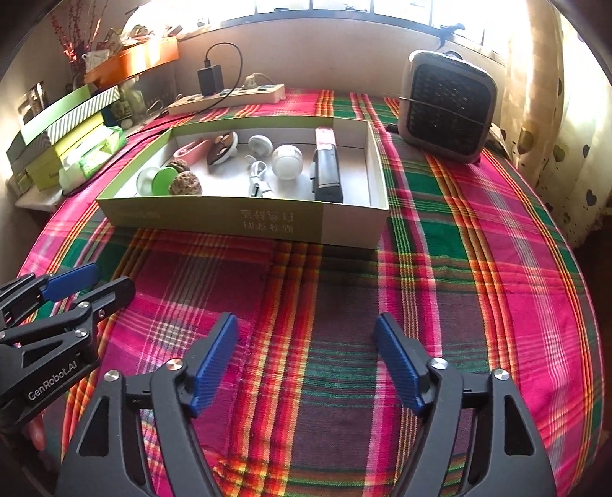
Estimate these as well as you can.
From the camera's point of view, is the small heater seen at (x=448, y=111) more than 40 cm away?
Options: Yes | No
No

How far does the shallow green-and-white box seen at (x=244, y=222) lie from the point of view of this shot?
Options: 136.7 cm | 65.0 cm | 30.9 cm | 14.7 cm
14.7 cm

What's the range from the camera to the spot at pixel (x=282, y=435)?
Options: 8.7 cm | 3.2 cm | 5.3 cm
8.7 cm

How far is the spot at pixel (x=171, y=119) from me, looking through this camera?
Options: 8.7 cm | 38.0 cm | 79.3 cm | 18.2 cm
38.0 cm

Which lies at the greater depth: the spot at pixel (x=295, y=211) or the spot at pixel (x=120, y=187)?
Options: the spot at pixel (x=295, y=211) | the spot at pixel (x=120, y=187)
the spot at pixel (x=120, y=187)

